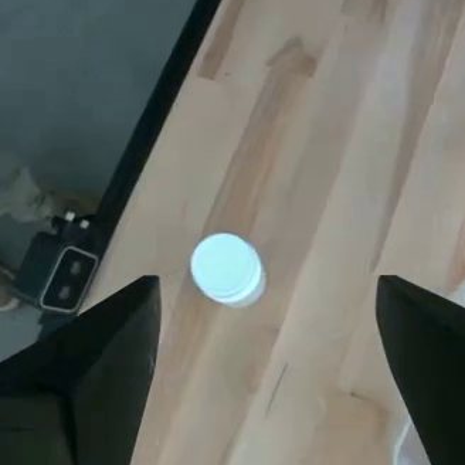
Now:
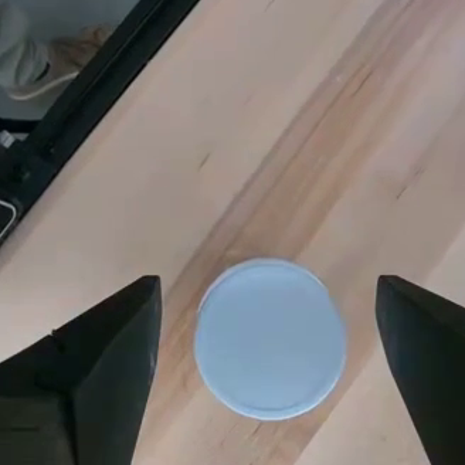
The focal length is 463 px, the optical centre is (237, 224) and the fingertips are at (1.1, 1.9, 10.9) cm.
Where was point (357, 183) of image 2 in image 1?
[267, 196]
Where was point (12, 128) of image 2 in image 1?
[83, 220]
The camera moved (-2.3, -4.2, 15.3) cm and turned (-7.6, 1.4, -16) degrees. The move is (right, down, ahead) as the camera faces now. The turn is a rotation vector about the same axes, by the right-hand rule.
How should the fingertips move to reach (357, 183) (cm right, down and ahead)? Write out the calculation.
Same point in image 1: (267, 196)
Lens distortion: small
With the camera's turn undone = (267, 196) rotated by (7.6, -1.4, 16) degrees = (271, 142)
Parallax in x = 271 - 357 = -86 px
Pixels from centre = 271 - 237 = 34 px
Depth = (focal length × move right - pixels from centre × move ahead) / parallax = (463 × (-2.3) - 34 × 15.3) / (-86) = (-1064.9 - 520.2) / (-86) = -1585.1 / (-86) = 18.4 cm
Right of the camera = (x - centre x) × depth / focal length = (357 - 237) × 18.4 / 463 = 4.8 cm
Down from the camera = (y - centre y) × depth / focal length = (183 - 224) × 18.4 / 463 = -1.6 cm
Offset = (right, down, depth) - fingertips = (4.8, -1.6, 18.4) - (1.1, 1.9, 10.9) = (3.7, -3.5, 7.5) cm
Would closing now pinch that exact spot? no
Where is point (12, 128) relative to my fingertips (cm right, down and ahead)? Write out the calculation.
Same point in image 1: (83, 220)
Lens distortion: small
With the camera's turn undone = (83, 220) rotated by (7.6, -1.4, 16) degrees = (84, 113)
Parallax in x = 84 - 12 = 72 px
Pixels from centre = 84 - 237 = -153 px
Depth = (focal length × move right - pixels from centre × move ahead) / parallax = (463 × (-2.3) - (-153) × 15.3) / 72 = (-1064.9 - (-2340.9)) / 72 = 1276 / 72 = 17.7 cm
Right of the camera = (x - centre x) × depth / focal length = (12 - 237) × 17.7 / 463 = -8.6 cm
Down from the camera = (y - centre y) × depth / focal length = (128 - 224) × 17.7 / 463 = -3.7 cm
Offset = (right, down, depth) - fingertips = (-8.6, -3.7, 17.7) - (1.1, 1.9, 10.9) = (-9.7, -5.6, 6.8) cm
Would closing now pinch that exact spot? no
